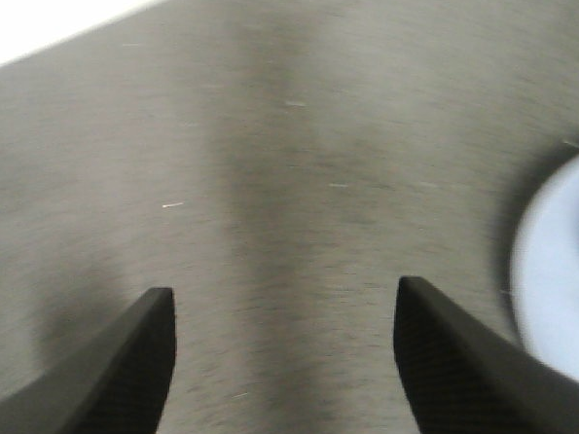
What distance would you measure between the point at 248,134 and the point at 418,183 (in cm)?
15.0

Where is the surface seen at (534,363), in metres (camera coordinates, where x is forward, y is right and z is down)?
(0.083, 0.041, 0.024)

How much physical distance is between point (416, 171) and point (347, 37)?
0.141 metres

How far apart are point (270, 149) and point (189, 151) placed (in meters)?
0.073

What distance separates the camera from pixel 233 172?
409 mm

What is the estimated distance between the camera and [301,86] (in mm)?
419

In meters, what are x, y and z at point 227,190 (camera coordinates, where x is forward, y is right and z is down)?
(0.406, -0.053, -0.023)

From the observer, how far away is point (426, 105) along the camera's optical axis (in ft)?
1.287

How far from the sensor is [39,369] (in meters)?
0.396

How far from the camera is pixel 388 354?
0.349 meters

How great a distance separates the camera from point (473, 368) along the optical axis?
0.264 feet

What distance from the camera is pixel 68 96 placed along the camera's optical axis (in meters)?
0.462

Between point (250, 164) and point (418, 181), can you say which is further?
point (250, 164)

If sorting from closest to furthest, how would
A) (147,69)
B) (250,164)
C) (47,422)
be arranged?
(47,422)
(250,164)
(147,69)

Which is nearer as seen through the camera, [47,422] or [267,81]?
[47,422]

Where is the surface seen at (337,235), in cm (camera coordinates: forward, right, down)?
(37.8, 3.8, 1.4)

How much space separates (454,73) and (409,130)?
0.205 ft

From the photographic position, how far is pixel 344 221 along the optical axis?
380 millimetres

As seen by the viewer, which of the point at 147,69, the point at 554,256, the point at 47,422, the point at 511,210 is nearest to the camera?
the point at 47,422

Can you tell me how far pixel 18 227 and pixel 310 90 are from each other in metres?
0.289

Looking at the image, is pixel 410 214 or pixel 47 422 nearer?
pixel 47 422

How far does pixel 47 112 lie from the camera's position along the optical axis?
461 millimetres

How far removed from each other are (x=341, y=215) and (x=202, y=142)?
14.0cm
